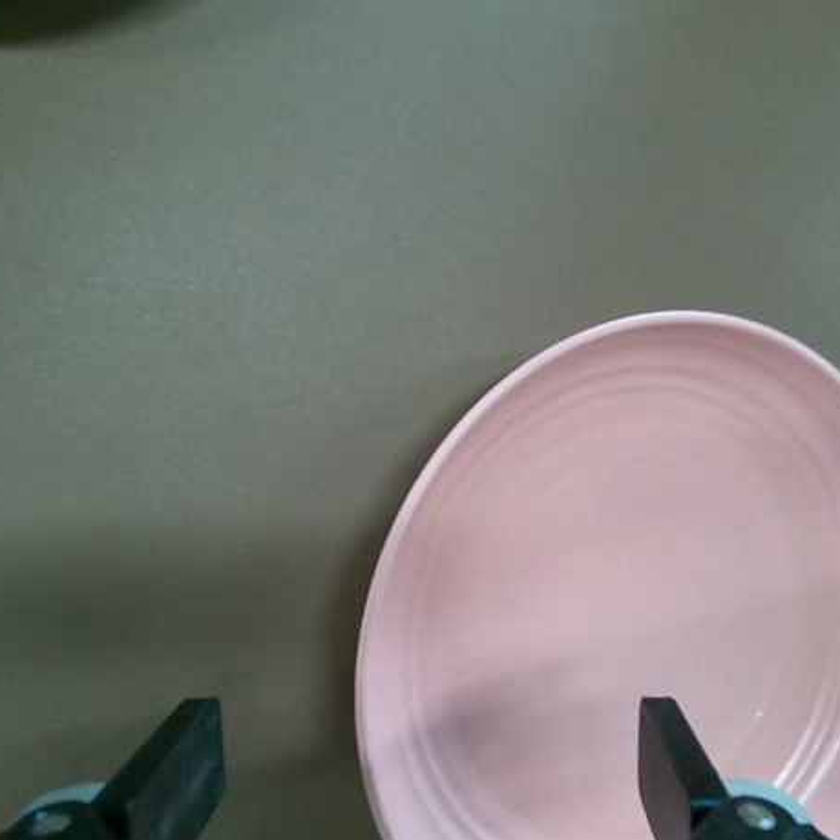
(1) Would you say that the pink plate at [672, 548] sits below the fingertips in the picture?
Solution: No.
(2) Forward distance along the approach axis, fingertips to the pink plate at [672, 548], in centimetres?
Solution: About 6.5 cm.
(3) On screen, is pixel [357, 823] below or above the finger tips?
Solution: Below.
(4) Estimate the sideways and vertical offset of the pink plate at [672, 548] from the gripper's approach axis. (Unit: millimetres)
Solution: 73 mm to the right, 24 mm up.
